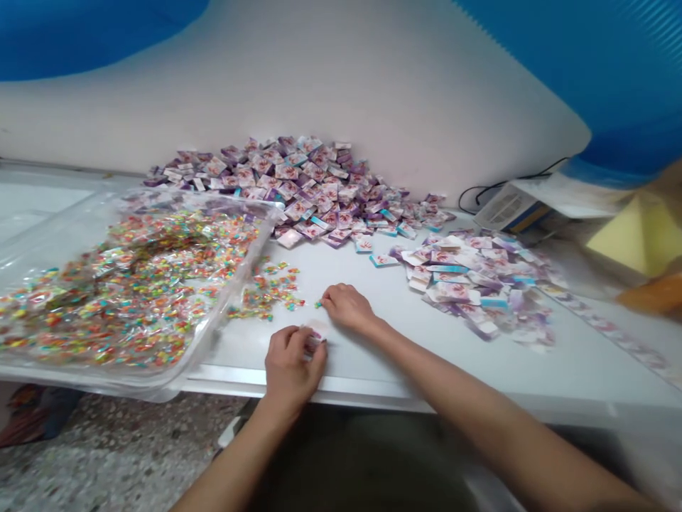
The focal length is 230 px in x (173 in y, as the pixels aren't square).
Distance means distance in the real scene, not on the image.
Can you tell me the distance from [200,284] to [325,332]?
27.8 centimetres

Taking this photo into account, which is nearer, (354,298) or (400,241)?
(354,298)

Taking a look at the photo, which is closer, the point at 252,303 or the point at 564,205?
the point at 252,303

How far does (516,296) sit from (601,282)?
1.158 feet

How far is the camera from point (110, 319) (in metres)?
0.323

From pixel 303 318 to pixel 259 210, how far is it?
37.9 cm

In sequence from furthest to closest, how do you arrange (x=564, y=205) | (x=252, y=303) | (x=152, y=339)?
(x=564, y=205) → (x=252, y=303) → (x=152, y=339)

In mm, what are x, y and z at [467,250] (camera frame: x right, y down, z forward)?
(291, -17, 551)

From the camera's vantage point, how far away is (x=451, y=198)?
0.821 meters

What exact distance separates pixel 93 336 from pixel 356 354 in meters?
0.392

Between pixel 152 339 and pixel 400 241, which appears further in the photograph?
pixel 400 241

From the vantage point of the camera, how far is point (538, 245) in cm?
71.9

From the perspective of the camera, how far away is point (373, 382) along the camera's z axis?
360 mm

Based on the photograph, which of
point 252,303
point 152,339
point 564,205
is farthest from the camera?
point 564,205

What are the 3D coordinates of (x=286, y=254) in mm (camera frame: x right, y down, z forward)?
(-132, -4, 541)

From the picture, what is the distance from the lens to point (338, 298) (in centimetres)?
39.2

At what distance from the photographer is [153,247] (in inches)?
17.24

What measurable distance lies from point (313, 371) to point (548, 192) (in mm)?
721

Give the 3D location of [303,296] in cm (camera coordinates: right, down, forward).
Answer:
(-7.9, 11.1, 46.5)

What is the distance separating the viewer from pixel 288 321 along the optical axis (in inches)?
16.25

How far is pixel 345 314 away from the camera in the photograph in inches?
14.67

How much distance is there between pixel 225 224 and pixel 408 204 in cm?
53.3

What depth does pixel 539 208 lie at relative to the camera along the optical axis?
2.152ft
